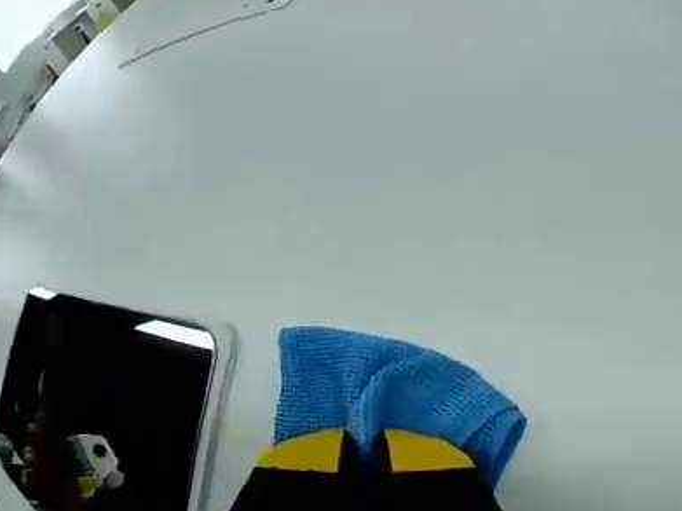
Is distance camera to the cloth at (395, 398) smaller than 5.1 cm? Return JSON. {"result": false}
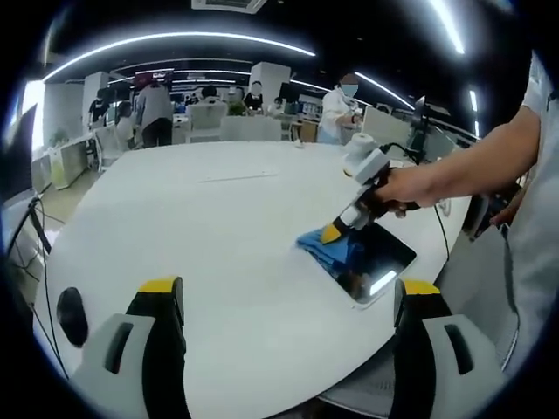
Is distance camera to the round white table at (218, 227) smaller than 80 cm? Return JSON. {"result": true}
